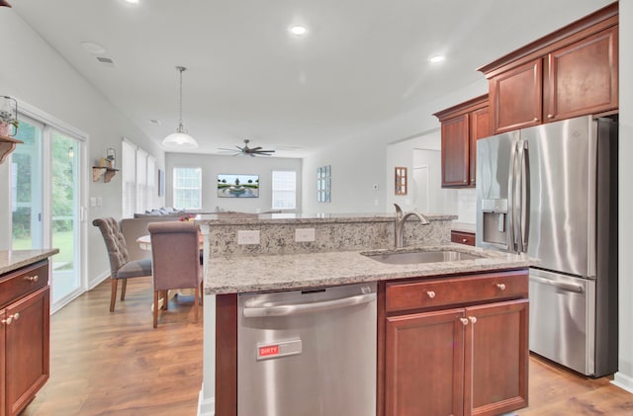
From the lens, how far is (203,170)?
10375 mm

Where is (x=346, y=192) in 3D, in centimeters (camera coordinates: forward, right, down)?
(784, 73, -38)

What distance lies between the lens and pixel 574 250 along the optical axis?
2168 millimetres

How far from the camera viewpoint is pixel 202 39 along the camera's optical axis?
3002 millimetres

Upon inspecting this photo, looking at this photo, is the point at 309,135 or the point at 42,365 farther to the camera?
the point at 309,135

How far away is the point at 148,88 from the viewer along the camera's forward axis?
4363mm

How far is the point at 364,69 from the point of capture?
3.68 metres

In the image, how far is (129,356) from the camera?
243cm

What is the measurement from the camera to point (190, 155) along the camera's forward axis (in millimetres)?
10266

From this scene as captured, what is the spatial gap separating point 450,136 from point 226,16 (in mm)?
2792

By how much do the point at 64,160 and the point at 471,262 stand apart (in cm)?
428

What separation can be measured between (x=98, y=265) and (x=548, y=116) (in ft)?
17.5

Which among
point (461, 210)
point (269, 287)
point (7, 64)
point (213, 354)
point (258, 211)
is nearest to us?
point (269, 287)

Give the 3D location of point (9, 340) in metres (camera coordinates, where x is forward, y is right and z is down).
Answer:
(1.48, -1.40, 0.60)

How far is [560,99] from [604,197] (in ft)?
2.44

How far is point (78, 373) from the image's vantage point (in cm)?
220

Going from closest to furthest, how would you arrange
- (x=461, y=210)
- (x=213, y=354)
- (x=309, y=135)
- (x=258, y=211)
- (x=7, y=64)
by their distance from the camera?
1. (x=213, y=354)
2. (x=7, y=64)
3. (x=461, y=210)
4. (x=309, y=135)
5. (x=258, y=211)

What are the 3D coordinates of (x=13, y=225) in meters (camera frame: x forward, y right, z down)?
(2.77, -2.58, 0.15)

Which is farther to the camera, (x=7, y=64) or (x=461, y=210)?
(x=461, y=210)

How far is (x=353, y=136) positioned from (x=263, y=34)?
4.77 m

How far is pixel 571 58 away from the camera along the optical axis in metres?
2.24

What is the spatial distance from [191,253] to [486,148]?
2.78 metres

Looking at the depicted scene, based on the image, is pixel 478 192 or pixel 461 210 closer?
pixel 478 192
